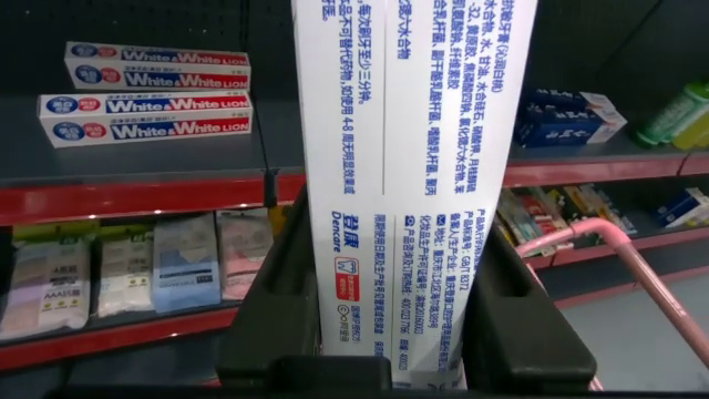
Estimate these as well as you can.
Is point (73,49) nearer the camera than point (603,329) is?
Yes.
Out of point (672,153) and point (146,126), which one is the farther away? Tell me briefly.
Point (672,153), I'd say.
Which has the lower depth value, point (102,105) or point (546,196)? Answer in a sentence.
The closer one is point (102,105).
